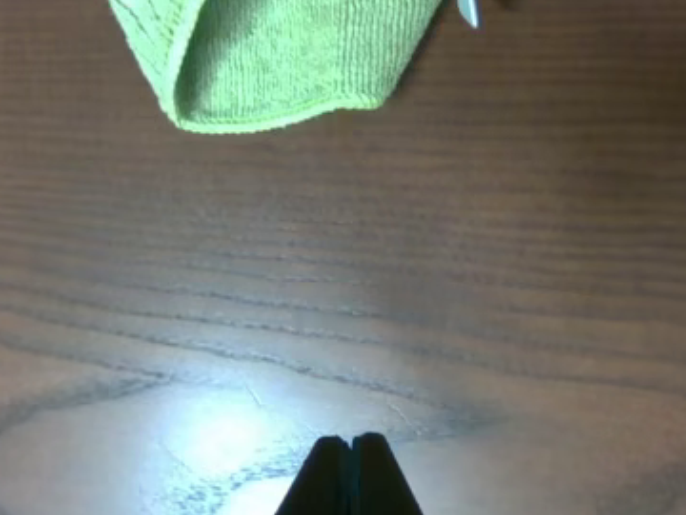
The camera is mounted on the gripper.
camera to pixel (x=667, y=330) distance pls
Around 184 mm.
Tell me the distance between pixel (x=612, y=189) and pixel (x=204, y=227).
Around 130 mm.
How far is pixel (x=235, y=105) to pixel (x=667, y=330)?
Around 151 mm.
how far apart pixel (x=616, y=206) and pixel (x=27, y=235)
Around 199 mm.
pixel (x=27, y=235) vs pixel (x=616, y=206), which is further away
Pixel (x=27, y=235).
From the camera's point of view, is pixel (x=317, y=168) more than 400 mm away?
No.
